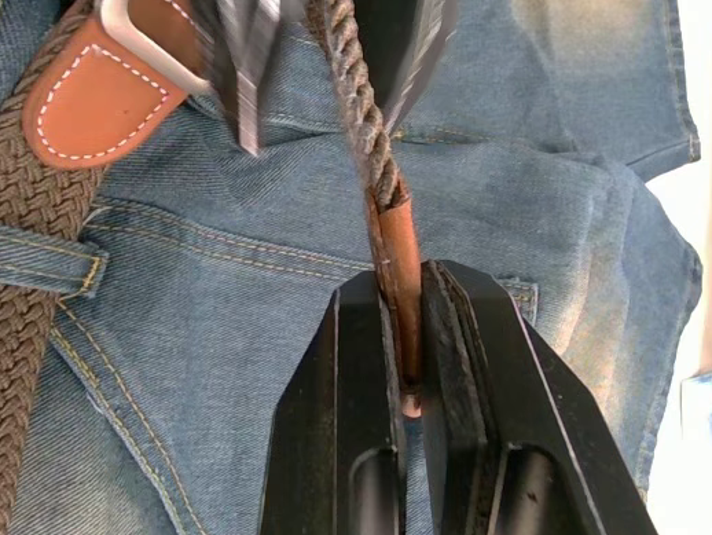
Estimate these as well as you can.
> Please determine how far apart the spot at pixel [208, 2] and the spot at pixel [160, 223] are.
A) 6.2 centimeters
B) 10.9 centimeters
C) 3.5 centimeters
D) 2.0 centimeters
B
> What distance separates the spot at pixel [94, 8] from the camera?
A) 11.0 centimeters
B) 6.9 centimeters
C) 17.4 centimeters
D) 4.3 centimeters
A
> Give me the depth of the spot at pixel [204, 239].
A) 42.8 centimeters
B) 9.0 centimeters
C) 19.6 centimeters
C
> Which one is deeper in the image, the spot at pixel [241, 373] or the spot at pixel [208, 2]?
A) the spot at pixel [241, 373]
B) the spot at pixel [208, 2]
A
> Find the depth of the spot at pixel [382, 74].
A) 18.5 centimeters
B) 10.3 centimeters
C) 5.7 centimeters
B
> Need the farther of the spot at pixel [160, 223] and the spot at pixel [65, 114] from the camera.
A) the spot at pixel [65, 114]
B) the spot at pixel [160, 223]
B
